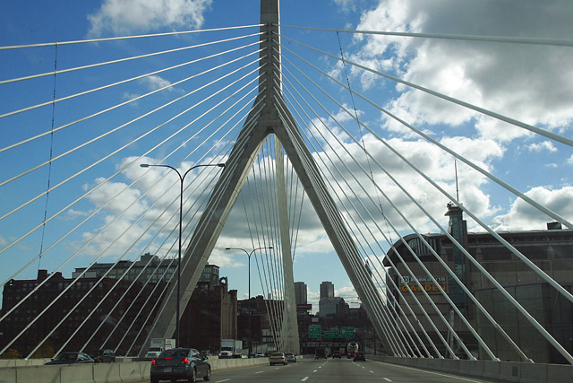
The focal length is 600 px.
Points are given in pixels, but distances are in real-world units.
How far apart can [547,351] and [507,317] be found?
543cm

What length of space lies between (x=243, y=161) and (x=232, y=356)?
39394 millimetres

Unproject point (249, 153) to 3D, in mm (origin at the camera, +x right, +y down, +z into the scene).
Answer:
(-2298, -2325, 36875)

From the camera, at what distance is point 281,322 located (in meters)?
66.1

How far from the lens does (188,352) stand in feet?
65.3

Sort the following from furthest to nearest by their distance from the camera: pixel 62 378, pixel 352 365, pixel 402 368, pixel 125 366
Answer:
pixel 352 365, pixel 402 368, pixel 125 366, pixel 62 378

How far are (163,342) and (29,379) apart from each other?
19.7 meters

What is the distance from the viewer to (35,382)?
552 inches

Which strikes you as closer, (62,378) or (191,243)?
(62,378)

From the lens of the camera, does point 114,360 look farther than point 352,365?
No

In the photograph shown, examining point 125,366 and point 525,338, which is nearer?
point 125,366

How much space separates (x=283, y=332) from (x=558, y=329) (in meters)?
31.0

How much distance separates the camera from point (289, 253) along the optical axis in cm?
5444

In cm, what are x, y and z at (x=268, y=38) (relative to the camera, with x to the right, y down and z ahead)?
(-105, -878, 3419)

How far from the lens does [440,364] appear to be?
2891 centimetres

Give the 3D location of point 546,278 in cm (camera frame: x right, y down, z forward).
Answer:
(633, 212, 1452)

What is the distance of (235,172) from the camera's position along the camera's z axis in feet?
119

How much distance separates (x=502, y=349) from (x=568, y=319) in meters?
6.08

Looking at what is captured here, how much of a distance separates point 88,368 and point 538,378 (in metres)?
12.6

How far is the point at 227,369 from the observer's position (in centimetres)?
3541

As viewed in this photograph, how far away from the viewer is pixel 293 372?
2706cm

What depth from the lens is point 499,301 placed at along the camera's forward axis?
134ft

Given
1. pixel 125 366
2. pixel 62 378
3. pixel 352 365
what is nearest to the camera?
pixel 62 378
